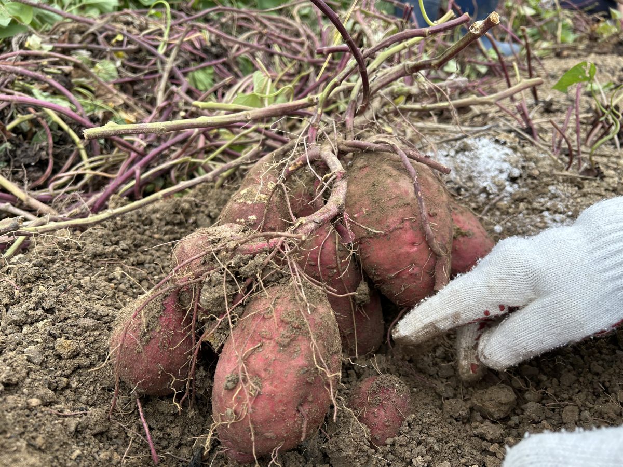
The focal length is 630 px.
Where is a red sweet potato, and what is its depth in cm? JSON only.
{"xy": [276, 373], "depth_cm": 41.5}
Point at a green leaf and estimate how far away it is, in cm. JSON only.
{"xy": [576, 76], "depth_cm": 59.5}
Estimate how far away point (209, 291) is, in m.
0.441
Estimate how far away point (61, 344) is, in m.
0.462
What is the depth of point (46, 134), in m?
0.663
